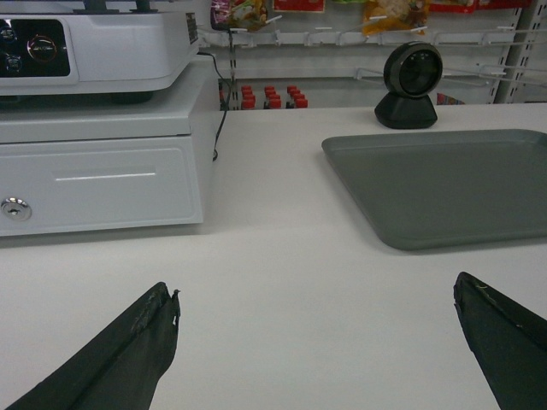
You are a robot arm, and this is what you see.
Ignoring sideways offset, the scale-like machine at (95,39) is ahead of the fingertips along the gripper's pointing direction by 19.3 cm.
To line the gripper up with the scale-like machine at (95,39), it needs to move 13.5 cm left.
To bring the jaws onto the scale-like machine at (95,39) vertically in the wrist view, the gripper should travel 5.1 cm up.
